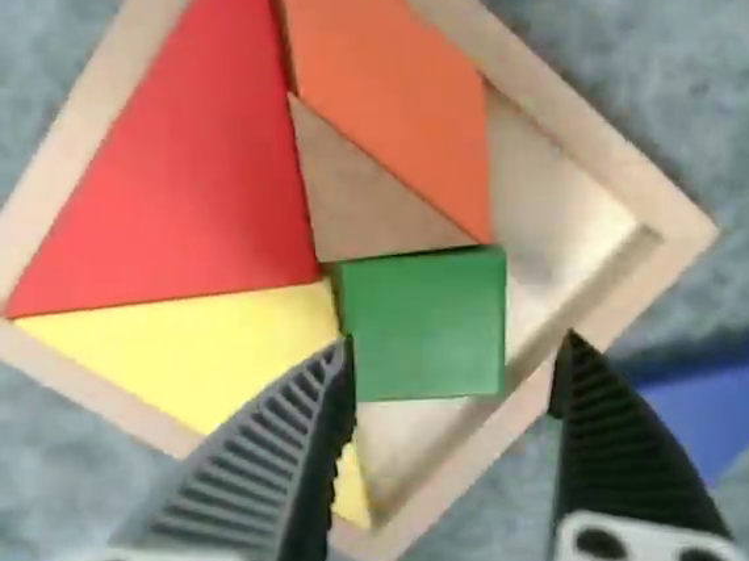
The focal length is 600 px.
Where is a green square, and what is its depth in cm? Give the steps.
Location: (422, 313)
Opposite edges: (343, 330), (503, 319)
Apparent size = sqrt((503 - 343)**2 + (330 - 319)**2) = 160 px
Actual size ~ 3.3 cm
Distance = focal length * actual size / apparent size = 600 * 3.3 / 160 = 12.4 cm
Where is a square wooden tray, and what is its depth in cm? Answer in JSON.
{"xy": [597, 233], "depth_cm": 12.3}
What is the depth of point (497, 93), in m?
0.11
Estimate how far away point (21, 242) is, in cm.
12.3
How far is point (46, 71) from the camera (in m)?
0.11
